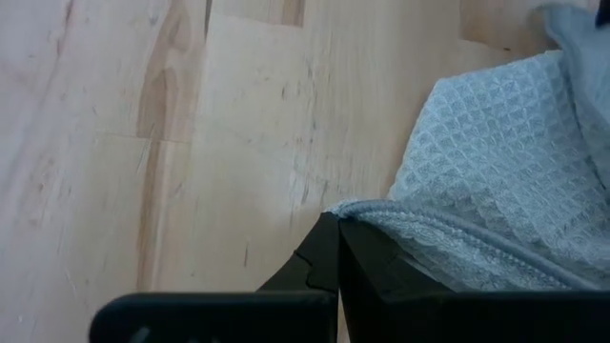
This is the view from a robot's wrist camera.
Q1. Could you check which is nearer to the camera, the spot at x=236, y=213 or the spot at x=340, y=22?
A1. the spot at x=236, y=213

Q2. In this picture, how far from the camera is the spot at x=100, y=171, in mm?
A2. 124 mm

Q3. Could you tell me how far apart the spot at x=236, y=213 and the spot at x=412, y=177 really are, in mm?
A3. 78 mm

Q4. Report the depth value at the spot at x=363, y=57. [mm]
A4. 155 mm

